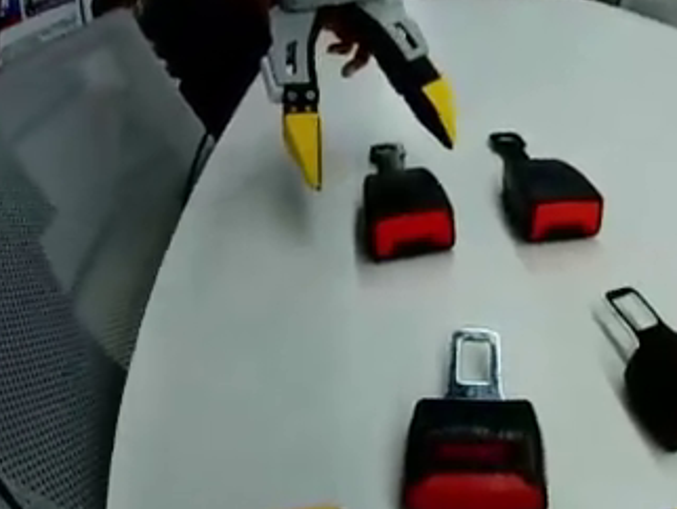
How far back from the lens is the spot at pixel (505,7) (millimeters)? 1065
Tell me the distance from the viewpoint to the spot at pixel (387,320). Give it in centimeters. 22.7
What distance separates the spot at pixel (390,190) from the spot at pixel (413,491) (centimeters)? 17.5
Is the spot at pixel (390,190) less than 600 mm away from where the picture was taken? yes
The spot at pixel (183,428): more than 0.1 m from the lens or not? yes
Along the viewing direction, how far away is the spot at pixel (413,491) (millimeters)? 137
